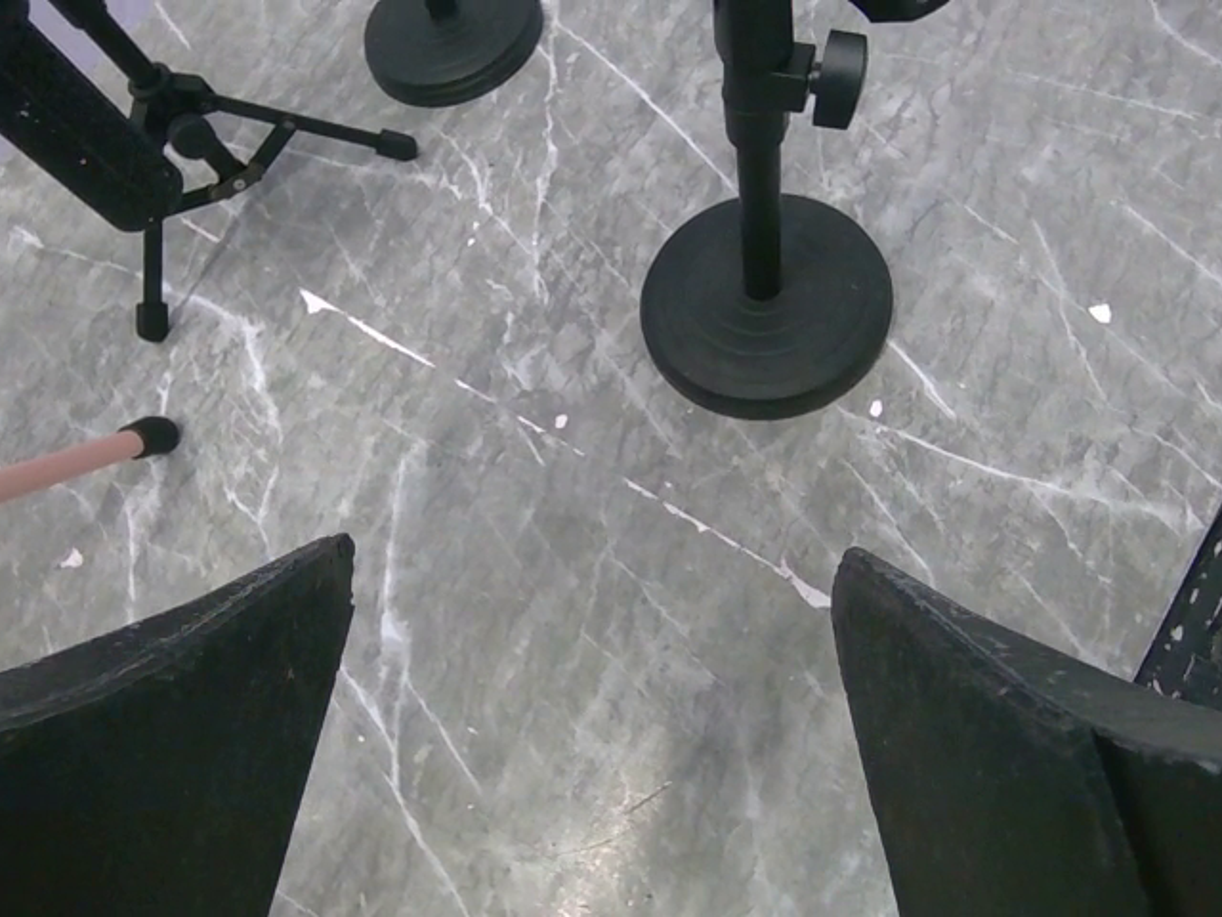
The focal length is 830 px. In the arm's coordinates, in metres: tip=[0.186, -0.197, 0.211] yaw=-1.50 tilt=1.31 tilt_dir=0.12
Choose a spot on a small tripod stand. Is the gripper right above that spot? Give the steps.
Small tripod stand: at (172, 96)
Where the gripper would land: (702, 710)
Gap right in the picture ≈ -0.245 m
Gap up in the picture ≈ 0.283 m
Picture right, in the arm's axes = (cos(yaw), sin(yaw)) = (cos(-1.50), sin(-1.50)) = (0.071, -0.997)
Picture up, in the arm's axes = (-sin(yaw), cos(yaw)) = (0.997, 0.071)
Move = gap right × picture right + gap up × picture up = -0.245 × (0.071, -0.997) + 0.283 × (0.997, 0.071) = (0.265, 0.264) m
Target = tip + move = (0.186, -0.197) + (0.265, 0.264) = (0.451, 0.067) m
Distance to move = √(0.265² + 0.264²) = 0.374 m
Lined up (within 0.02 m)? 0.374 ≥ 0.02, so no
